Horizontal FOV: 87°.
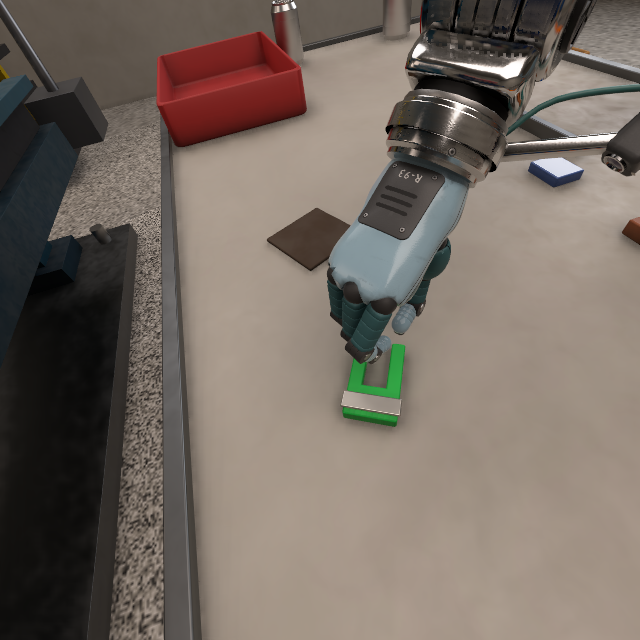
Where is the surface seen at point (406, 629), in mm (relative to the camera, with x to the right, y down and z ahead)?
(50, 180, 197)

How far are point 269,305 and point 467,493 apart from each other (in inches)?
9.88

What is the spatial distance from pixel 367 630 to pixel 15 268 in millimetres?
1125

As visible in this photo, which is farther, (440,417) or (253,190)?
(253,190)

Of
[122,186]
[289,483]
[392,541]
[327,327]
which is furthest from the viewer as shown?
[122,186]

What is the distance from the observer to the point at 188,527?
0.234m

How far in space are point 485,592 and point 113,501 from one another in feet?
4.020

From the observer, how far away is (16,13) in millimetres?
3103

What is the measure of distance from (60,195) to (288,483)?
1.450 metres

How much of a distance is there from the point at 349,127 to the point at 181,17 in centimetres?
417.9

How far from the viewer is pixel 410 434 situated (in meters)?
0.266

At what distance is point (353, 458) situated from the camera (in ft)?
0.855

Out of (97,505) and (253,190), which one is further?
(97,505)

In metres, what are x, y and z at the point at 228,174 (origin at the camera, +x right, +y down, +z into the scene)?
(-0.157, -0.249, 0.580)

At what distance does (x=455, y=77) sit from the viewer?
6.27 inches

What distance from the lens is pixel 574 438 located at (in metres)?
0.249

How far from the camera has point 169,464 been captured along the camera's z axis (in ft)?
0.862

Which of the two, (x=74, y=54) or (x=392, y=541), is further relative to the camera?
(x=74, y=54)

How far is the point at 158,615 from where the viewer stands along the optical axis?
2.965ft

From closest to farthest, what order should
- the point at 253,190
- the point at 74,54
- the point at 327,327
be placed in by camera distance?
the point at 327,327
the point at 253,190
the point at 74,54

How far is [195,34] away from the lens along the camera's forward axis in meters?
3.571

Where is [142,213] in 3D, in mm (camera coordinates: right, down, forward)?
(-1174, -705, 2240)

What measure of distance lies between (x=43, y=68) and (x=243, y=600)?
198.7 cm
